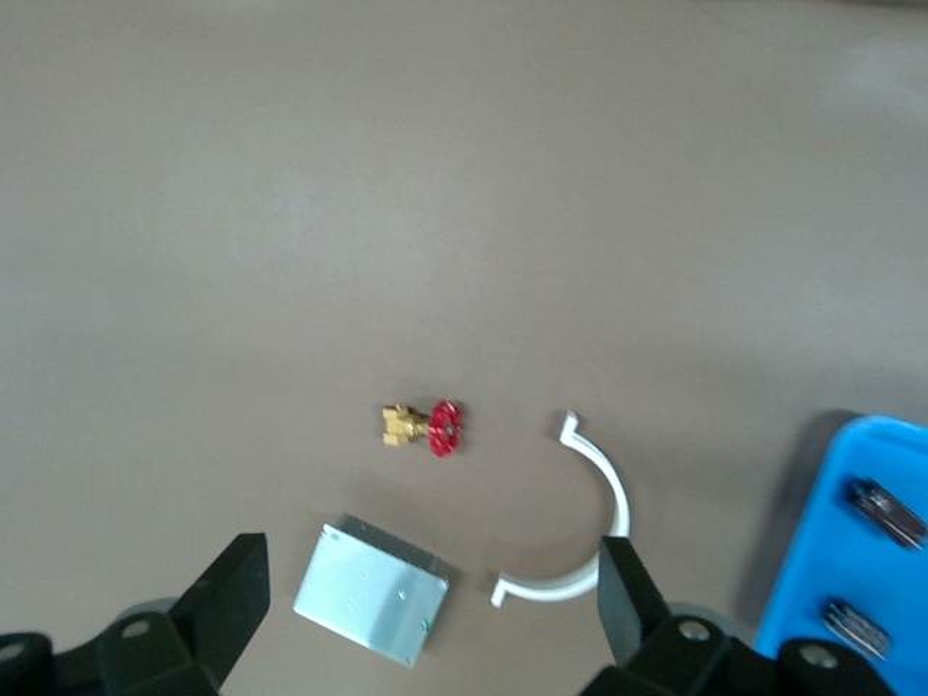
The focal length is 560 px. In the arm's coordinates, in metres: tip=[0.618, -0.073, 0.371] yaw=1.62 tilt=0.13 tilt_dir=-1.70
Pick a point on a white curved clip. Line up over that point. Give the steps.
White curved clip: pixel (561, 587)
Going straight down, the gripper lands at: (508, 393)
Gap right in the picture ~ 0.048 m
Gap up in the picture ~ -0.184 m
Picture right, in the arm's axes = (cos(yaw), sin(yaw)) = (cos(1.62), sin(1.62)) = (-0.049, 0.999)
Picture up, in the arm's axes = (-sin(yaw), cos(yaw)) = (-0.999, -0.049)
Move = gap right * picture right + gap up * picture up = 0.048 * (-0.049, 0.999) + (-0.184) * (-0.999, -0.049) = (0.181, 0.057) m
New position = tip + move = (0.618, -0.073) + (0.181, 0.057) = (0.799, -0.016) m
Distance to move = sqrt(0.181**2 + 0.057**2) = 0.190 m
Already lined up (within 0.02 m)? 0.190 >= 0.02, so no
